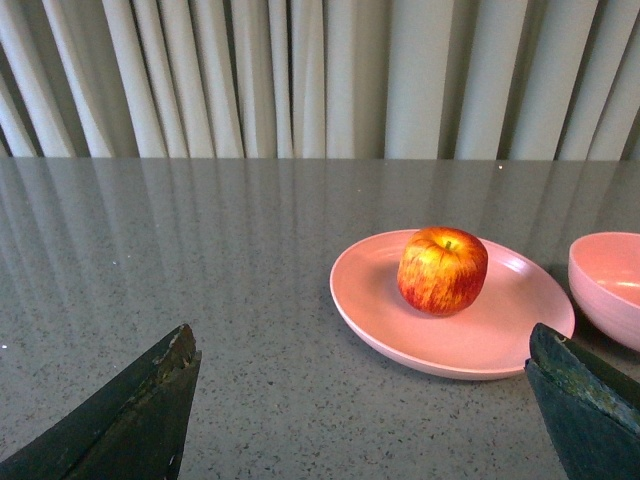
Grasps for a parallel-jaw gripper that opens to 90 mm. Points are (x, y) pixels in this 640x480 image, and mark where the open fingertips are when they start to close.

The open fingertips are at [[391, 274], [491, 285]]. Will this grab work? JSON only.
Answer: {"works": true}

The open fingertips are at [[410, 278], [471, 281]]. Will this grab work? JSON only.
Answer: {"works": false, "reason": "too_narrow"}

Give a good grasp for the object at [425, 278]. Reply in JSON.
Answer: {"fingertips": [[387, 265], [497, 285]]}

